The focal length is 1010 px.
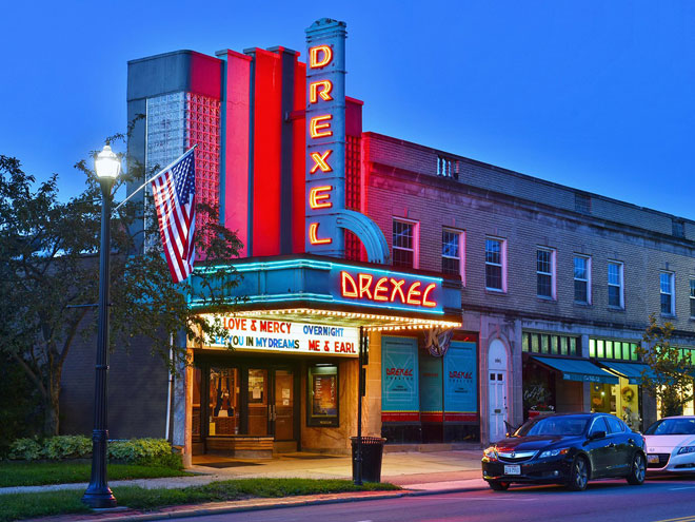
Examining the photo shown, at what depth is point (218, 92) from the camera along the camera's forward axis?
26531 millimetres

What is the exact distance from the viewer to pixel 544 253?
36.0 m

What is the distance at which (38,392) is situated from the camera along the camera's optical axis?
24.2 metres

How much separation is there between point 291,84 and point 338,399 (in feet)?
29.9

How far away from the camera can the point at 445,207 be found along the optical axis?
3162cm

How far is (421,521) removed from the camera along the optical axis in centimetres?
1488

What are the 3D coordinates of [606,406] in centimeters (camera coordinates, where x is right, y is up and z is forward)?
(980, -551, 3841)

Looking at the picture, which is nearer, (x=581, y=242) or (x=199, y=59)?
(x=199, y=59)

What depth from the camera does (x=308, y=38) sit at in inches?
1079

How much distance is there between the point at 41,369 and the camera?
2444 cm

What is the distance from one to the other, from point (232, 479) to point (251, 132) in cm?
1035

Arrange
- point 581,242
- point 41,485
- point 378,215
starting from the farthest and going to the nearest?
point 581,242 > point 378,215 > point 41,485

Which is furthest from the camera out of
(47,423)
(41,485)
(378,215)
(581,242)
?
(581,242)

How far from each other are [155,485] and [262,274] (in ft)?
19.0

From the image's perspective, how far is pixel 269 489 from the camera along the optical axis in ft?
61.7

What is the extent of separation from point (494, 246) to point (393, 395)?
7.01m

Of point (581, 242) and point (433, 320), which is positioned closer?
point (433, 320)

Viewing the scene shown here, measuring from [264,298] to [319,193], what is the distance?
4.39 metres

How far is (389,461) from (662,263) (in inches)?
779

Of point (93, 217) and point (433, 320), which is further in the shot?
point (433, 320)

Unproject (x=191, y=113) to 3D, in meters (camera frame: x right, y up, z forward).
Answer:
(-3.98, 3.75, 25.77)

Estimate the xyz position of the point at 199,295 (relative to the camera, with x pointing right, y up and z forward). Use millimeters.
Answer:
(-3423, -804, 23438)

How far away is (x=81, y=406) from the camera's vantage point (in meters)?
26.2
